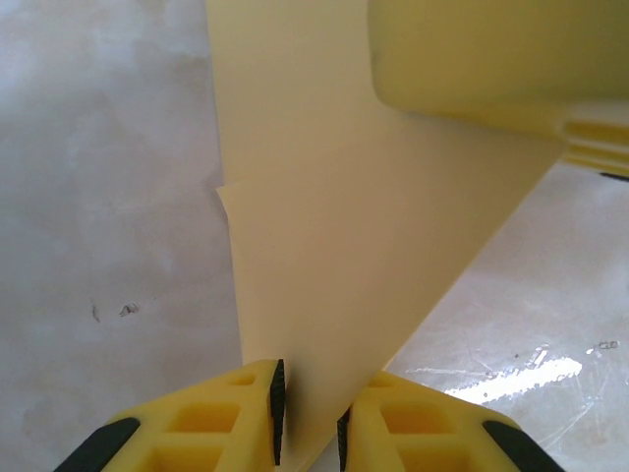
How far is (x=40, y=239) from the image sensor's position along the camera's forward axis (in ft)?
0.366

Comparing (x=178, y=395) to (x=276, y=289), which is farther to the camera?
(x=276, y=289)

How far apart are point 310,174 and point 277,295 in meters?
0.035

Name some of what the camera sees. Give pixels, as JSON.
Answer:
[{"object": "yellow paper", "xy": [333, 226]}]

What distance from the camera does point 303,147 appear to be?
0.363 feet

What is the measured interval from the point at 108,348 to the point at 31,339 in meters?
0.022

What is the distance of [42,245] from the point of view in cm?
11.1

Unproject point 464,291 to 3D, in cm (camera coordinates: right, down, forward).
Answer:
(4.5, 1.5, 11.1)

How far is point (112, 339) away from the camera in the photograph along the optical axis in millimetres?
110

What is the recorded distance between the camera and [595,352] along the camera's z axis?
0.110m

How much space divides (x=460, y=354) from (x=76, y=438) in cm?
11.2

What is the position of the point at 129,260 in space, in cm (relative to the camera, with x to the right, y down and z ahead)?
(-5.2, 0.6, 11.1)

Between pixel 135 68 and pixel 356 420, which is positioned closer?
pixel 356 420

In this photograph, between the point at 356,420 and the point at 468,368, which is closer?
the point at 356,420

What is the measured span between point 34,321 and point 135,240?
3.7 cm

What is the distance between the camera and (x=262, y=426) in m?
0.068

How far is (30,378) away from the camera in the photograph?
0.359ft

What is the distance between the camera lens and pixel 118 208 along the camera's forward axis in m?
0.112
